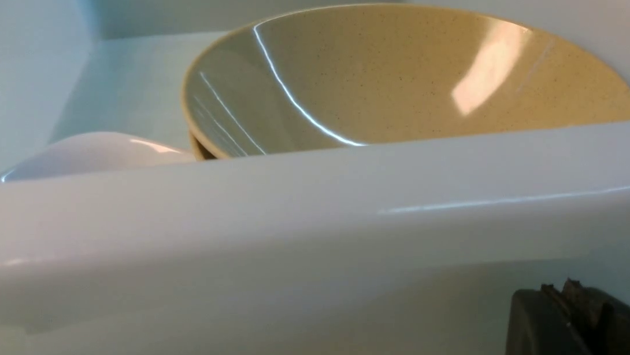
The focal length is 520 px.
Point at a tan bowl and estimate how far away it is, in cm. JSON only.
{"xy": [354, 74], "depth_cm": 35.1}
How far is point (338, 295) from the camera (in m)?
0.139
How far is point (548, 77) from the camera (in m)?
0.297
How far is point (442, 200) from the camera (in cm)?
12.4
